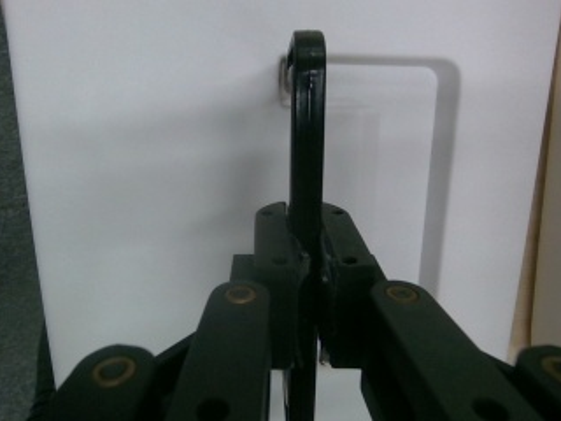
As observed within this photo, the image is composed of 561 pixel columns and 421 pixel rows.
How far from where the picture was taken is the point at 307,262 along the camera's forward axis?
9.0cm

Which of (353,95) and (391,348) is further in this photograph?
(353,95)

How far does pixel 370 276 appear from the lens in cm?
8.0

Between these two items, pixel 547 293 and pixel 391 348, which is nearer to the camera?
pixel 391 348

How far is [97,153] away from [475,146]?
0.572 feet

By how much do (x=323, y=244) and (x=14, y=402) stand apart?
1.225m

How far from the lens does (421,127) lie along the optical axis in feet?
0.584

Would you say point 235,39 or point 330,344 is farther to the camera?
point 235,39

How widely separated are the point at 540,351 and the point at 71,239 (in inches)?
7.13

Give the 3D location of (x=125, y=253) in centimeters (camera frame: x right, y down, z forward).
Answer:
(-7.5, 2.1, 18.0)

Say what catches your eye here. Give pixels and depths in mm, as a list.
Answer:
- lid [156,176]: 173 mm

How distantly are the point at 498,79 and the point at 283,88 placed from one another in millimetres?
97

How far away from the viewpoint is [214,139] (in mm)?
172

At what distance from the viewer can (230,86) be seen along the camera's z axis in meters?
0.167

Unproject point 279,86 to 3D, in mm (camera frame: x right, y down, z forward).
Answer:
(-1, -55, 169)

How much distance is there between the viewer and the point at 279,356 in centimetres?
8.1

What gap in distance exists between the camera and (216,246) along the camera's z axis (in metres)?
0.183

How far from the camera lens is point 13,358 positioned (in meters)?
0.921
